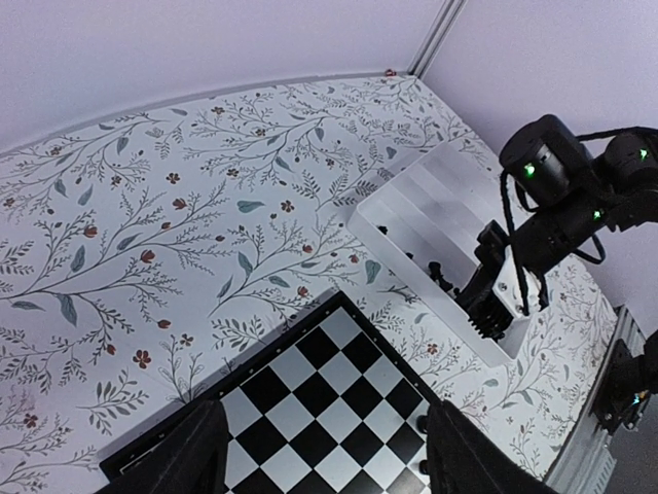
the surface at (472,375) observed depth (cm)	36.8
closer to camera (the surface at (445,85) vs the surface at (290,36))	surface at (290,36)
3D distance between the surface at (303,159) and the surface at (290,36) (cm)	23.3
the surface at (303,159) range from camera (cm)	46.7
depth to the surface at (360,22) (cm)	56.5
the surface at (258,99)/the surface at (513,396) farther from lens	surface at (258,99)
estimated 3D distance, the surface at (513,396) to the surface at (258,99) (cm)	55.6
